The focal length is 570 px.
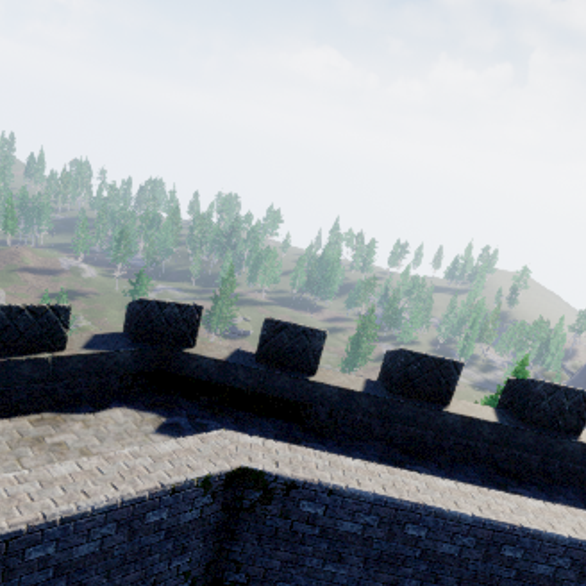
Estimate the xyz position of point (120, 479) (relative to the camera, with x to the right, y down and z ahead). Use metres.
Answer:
(-2.20, 2.40, 6.96)

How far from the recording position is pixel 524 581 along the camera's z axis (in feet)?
27.7

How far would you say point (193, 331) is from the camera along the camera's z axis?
12064 millimetres

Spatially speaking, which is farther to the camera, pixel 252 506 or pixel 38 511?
pixel 252 506

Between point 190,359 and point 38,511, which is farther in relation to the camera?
point 190,359

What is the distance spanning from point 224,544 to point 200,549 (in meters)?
0.46

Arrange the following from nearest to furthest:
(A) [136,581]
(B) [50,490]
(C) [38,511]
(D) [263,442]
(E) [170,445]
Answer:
(C) [38,511]
(B) [50,490]
(A) [136,581]
(E) [170,445]
(D) [263,442]

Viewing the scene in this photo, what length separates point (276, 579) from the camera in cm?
844

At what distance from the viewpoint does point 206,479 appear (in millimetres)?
7568

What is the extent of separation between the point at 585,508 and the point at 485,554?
14.8 ft

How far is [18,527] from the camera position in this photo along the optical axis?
5.75 metres

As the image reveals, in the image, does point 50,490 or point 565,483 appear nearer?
point 50,490

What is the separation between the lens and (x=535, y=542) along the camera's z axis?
830 cm

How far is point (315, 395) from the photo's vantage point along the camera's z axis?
12.0 m

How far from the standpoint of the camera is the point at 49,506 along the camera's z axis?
6.14m

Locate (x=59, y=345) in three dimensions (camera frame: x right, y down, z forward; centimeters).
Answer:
(-430, 103, 1025)

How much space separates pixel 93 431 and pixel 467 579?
21.8ft

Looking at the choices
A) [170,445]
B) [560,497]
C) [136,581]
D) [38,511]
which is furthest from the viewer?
[560,497]

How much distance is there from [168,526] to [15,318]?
462 centimetres

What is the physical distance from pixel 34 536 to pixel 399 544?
5.14 meters

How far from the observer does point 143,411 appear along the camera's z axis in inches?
433

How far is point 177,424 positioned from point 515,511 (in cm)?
615

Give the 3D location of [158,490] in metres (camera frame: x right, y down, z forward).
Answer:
(-1.73, 2.56, 7.01)
